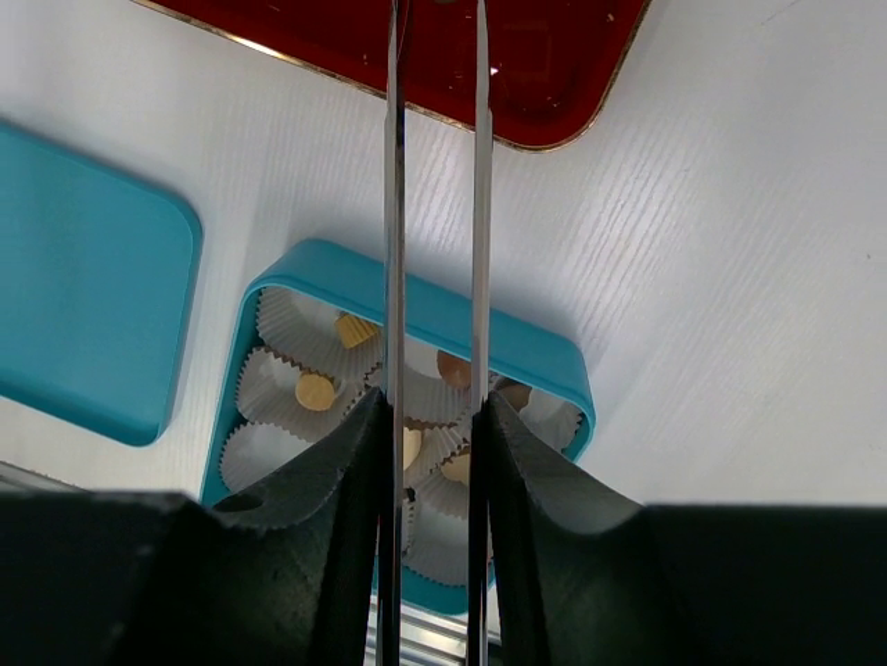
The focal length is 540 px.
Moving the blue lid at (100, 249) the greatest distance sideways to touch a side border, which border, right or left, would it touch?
right
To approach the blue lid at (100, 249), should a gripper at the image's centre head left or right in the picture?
left
